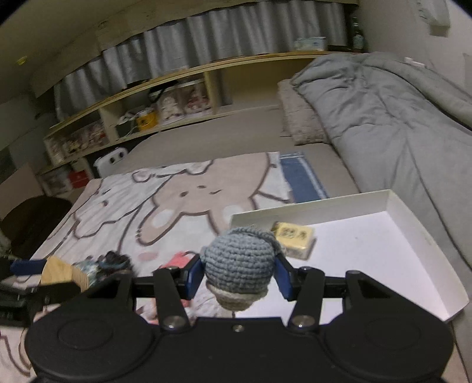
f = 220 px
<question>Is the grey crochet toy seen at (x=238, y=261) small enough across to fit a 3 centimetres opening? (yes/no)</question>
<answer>no</answer>
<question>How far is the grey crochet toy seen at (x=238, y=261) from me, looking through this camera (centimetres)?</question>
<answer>I'd say 11.3 centimetres.</answer>
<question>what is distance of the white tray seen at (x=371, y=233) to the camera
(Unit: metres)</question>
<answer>The camera is 0.336 metres from the white tray seen at (x=371, y=233).</answer>
